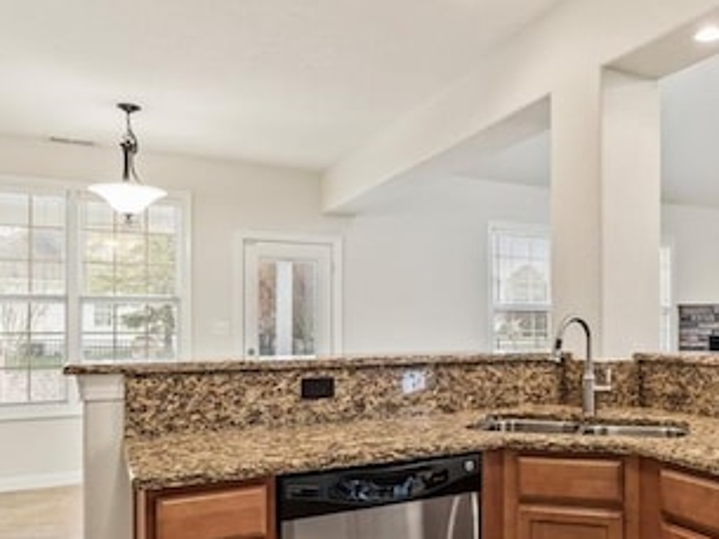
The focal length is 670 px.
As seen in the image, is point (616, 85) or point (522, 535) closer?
point (522, 535)

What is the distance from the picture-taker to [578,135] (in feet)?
9.46

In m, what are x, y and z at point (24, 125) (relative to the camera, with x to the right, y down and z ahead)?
(-2.31, -1.01, 5.56)

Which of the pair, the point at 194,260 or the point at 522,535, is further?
the point at 194,260

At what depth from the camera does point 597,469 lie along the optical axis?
1915 millimetres

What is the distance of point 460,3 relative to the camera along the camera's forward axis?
10.2 ft

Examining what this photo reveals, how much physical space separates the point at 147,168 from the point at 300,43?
2.87 m

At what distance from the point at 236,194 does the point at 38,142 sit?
1470 millimetres

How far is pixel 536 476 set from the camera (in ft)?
6.53

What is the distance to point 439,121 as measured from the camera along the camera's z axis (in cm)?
428

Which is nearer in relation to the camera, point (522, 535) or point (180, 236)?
point (522, 535)

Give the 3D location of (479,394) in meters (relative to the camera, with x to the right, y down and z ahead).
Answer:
(0.51, 0.52, 2.71)

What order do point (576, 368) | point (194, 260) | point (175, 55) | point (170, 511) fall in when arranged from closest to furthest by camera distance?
point (170, 511) → point (576, 368) → point (175, 55) → point (194, 260)

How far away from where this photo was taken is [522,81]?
3350mm

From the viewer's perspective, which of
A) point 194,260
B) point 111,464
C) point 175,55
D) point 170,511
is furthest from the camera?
point 194,260

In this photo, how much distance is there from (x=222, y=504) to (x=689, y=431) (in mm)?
1454

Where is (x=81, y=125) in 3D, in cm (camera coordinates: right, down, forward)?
(-192, -102, 547)

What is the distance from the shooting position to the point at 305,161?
245 inches

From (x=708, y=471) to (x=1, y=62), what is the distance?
4.20 meters

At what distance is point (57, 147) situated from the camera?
5.99 metres

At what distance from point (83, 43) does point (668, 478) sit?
11.6 feet

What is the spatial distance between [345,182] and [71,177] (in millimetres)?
2117

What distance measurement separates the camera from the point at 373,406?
253 cm
